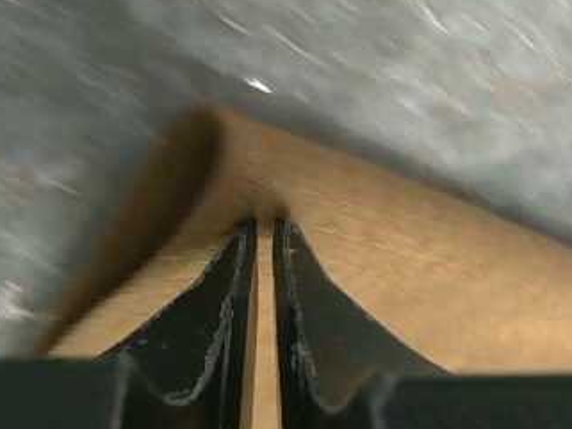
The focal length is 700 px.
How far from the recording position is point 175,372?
2.97 inches

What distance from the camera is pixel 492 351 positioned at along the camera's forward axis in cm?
28.4

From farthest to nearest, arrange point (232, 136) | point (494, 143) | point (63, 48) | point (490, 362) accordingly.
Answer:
point (490, 362)
point (494, 143)
point (232, 136)
point (63, 48)

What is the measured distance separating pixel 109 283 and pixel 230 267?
0.176 ft

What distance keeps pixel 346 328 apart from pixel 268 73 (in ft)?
0.239

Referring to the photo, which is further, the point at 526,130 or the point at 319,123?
the point at 526,130

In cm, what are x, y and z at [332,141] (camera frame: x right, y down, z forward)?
(1.1, -1.8, 17.0)

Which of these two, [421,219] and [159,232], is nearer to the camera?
[159,232]

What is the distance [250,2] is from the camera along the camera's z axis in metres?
0.135

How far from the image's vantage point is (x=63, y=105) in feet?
0.420

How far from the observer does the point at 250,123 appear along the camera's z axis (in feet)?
0.501

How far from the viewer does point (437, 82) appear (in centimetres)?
17.7

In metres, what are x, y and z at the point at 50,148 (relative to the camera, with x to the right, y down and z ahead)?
(-0.045, -0.013, 0.132)

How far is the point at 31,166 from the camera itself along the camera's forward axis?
132 mm

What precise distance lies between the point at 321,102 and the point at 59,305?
7.5 centimetres

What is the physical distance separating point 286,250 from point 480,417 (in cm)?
9.8

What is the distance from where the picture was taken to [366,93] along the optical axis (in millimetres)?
166

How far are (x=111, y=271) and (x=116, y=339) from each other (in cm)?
2.1

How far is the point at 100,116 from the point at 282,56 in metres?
0.041

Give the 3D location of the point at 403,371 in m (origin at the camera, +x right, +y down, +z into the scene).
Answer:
(0.013, 0.017, 0.077)

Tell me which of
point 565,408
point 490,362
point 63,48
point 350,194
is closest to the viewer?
point 565,408

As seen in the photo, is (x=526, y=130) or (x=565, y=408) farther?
(x=526, y=130)

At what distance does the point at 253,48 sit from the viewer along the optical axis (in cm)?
14.2
